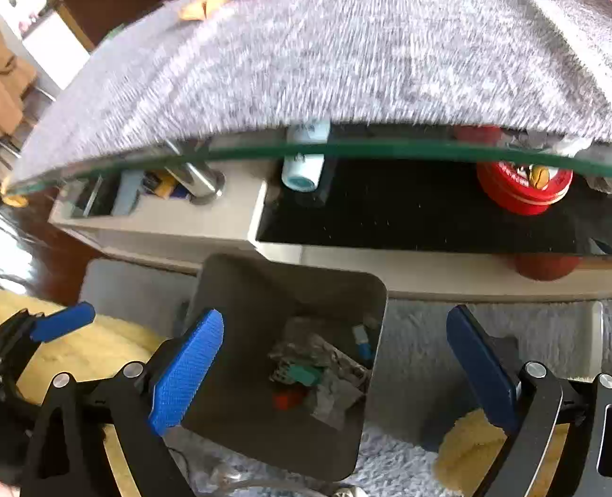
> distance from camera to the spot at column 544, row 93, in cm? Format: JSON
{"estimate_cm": 9.1}
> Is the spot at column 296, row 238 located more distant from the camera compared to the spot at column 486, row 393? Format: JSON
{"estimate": true}
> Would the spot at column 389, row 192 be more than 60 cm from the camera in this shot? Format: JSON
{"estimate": false}
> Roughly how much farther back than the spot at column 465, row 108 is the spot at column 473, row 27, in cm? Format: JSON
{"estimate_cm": 2.1}
